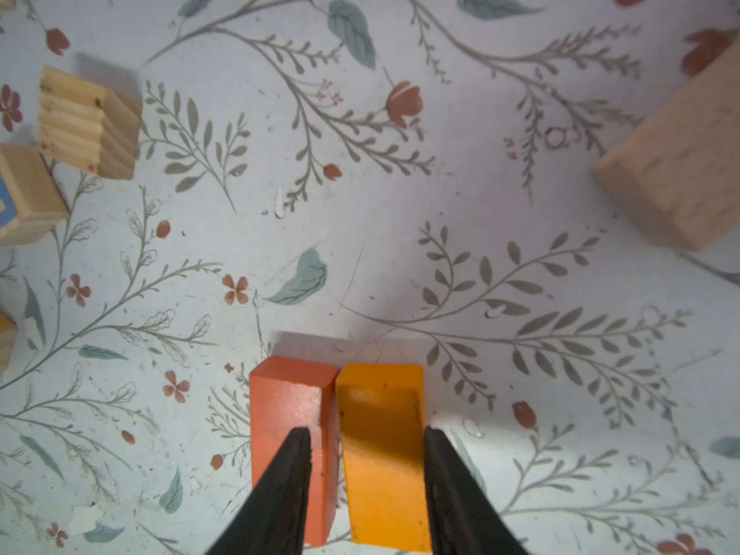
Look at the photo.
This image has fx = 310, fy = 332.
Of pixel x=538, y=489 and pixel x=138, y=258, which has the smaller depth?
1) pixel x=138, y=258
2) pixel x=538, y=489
2
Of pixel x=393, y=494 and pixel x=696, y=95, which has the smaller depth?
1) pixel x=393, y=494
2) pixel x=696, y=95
2
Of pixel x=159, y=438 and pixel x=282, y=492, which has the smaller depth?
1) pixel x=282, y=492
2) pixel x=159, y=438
1
